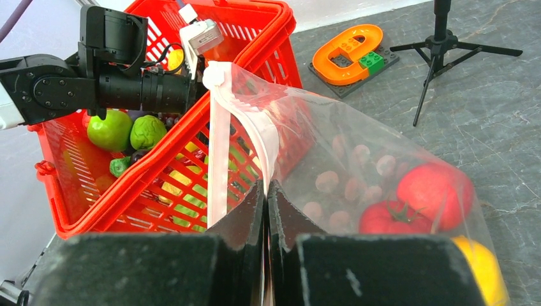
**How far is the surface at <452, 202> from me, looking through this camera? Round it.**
about 0.31 m

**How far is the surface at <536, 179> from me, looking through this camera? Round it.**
about 0.32 m

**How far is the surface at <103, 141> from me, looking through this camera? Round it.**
about 0.48 m

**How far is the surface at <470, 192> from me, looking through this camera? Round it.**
about 0.34 m

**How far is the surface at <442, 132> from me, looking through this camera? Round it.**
about 0.39 m

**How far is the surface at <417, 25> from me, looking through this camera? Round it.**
about 0.53 m

